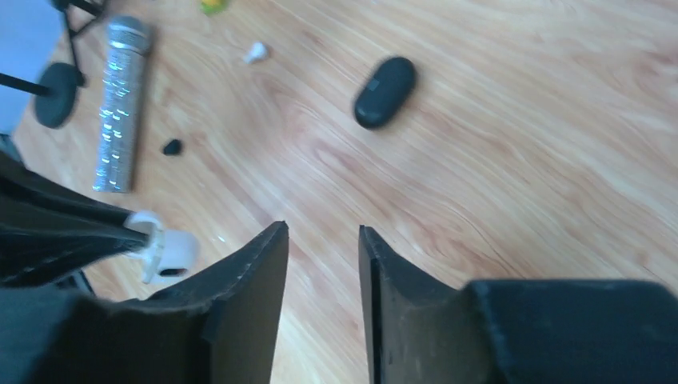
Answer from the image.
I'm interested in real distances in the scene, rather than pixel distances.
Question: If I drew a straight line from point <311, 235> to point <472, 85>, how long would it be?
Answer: 7.6in

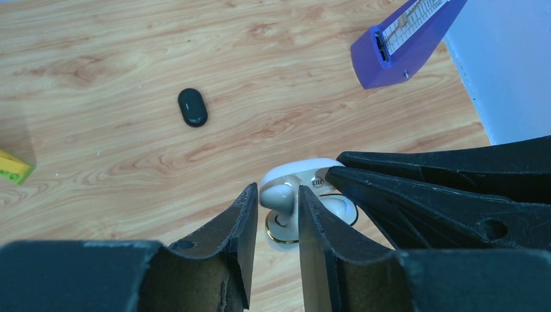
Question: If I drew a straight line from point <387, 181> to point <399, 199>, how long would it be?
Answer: 0.4in

